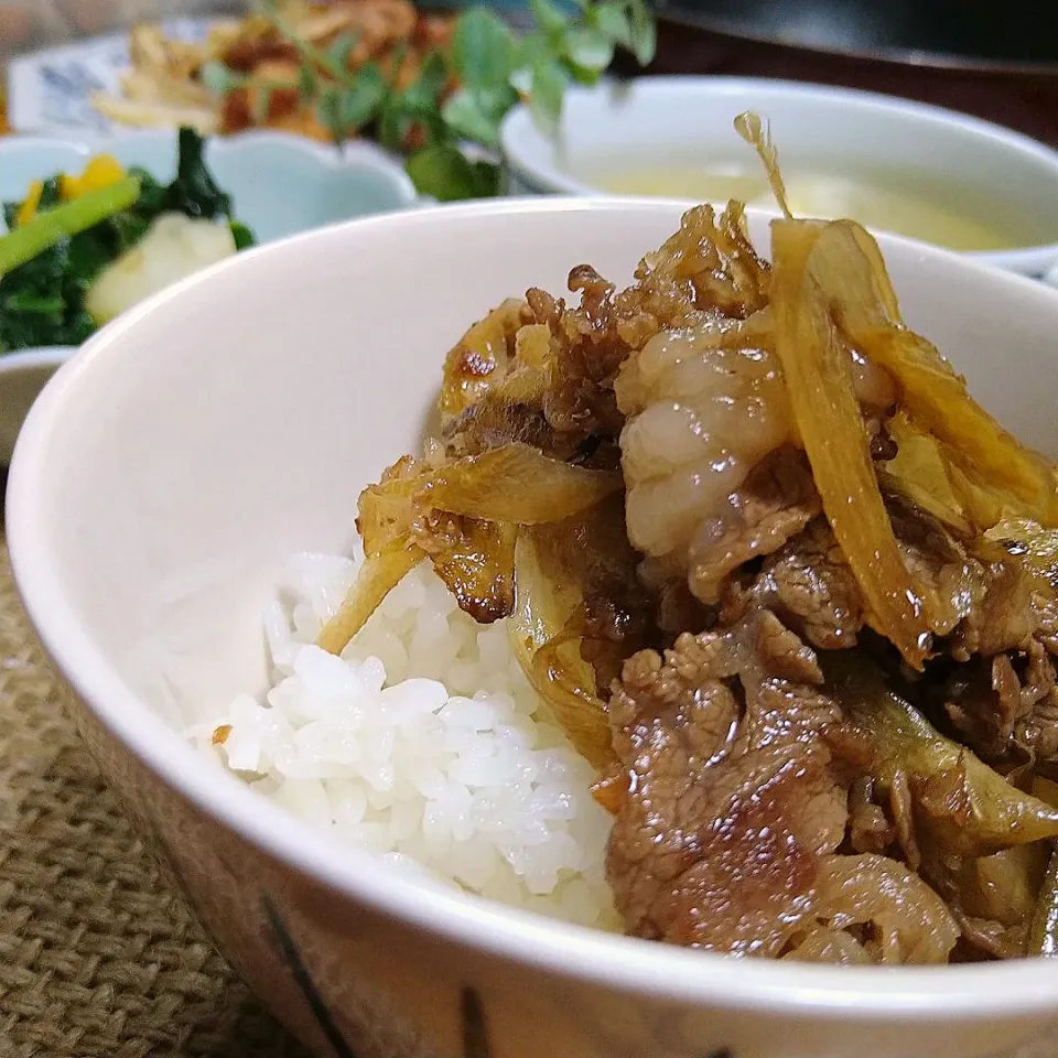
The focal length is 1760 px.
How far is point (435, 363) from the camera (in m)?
0.311
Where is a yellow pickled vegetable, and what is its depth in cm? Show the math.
Pixel: (94, 176)
Endpoints: (62, 193), (120, 163)
Span in pixels = sqrt((120 - 62)^2 + (193 - 163)^2) = 65 px
Physical span: about 1.6 cm
Depth = focal length * physical span / span in pixels = 1760 * 1.6 / 65 = 43.3 cm
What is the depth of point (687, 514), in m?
0.257
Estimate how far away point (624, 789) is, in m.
0.250
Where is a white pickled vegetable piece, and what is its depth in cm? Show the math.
Pixel: (158, 262)
Endpoints: (85, 306), (224, 224)
Span in pixels = sqrt((224 - 85)^2 + (306 - 224)^2) = 161 px
Physical span: about 3.9 cm
Depth = focal length * physical span / span in pixels = 1760 * 3.9 / 161 = 42.6 cm
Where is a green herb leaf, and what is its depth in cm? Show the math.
Pixel: (450, 174)
Endpoints: (407, 164), (496, 185)
Span in pixels = sqrt((496 - 407)^2 + (185 - 164)^2) = 91 px
Physical span: about 2.5 cm
Depth = focal length * physical span / span in pixels = 1760 * 2.5 / 91 = 48.4 cm
